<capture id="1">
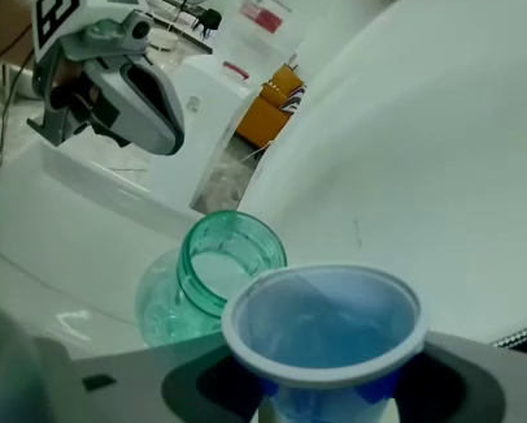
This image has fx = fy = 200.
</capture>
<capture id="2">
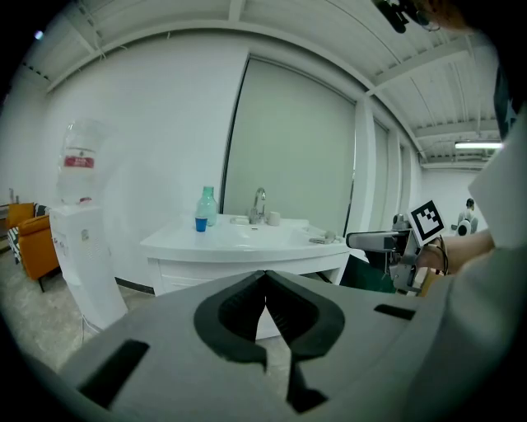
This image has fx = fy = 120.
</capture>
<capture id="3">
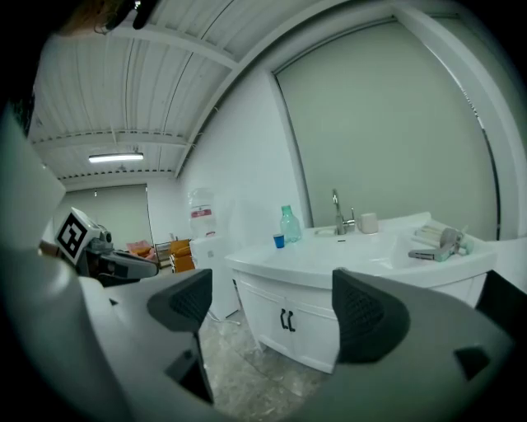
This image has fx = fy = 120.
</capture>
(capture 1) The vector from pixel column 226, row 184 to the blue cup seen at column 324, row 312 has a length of 1564 mm.
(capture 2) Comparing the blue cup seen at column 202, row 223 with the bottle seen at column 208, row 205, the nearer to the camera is the blue cup.
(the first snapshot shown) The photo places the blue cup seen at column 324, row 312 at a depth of 102 mm.
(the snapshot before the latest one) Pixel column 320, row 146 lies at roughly 1191 mm from the camera.
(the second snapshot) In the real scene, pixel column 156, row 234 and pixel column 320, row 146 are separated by 1534 mm, point to point.
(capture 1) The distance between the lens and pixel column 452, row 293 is 79 mm.
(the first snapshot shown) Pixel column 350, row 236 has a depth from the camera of 205 mm.
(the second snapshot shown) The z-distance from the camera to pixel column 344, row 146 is 1290 mm.
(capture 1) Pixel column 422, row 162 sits 154 mm from the camera.
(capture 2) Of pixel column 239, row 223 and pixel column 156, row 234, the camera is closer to pixel column 156, row 234.
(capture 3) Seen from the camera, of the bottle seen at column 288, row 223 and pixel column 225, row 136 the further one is pixel column 225, row 136.
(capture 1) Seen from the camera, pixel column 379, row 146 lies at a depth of 240 mm.
